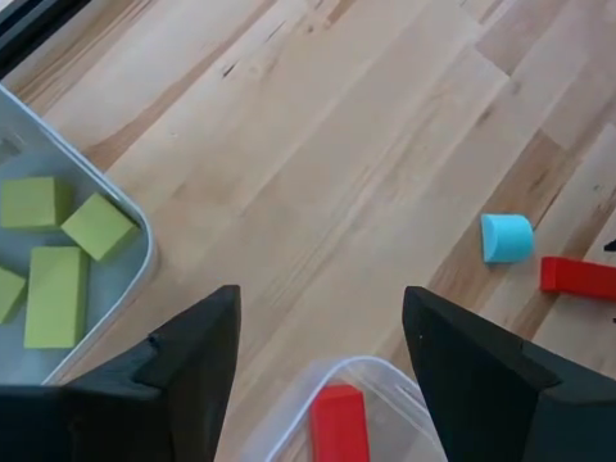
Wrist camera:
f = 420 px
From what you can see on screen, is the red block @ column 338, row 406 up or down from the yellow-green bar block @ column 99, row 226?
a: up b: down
b
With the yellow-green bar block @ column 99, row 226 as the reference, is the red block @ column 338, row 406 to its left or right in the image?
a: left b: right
b
